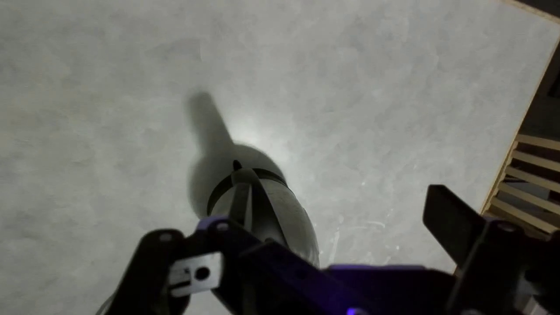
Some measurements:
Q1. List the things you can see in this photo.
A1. Grey surface, pale rounded object with a black band, dark gripper, wooden slats, shadow

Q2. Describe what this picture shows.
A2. A dark robot gripper is held over a dimly lit grey surface, near a pale rounded object with a black band that casts a shadow, with wooden slats off to one side.

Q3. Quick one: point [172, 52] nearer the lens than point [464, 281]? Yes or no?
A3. no

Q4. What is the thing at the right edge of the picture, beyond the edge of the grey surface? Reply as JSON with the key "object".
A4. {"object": "wooden slats"}

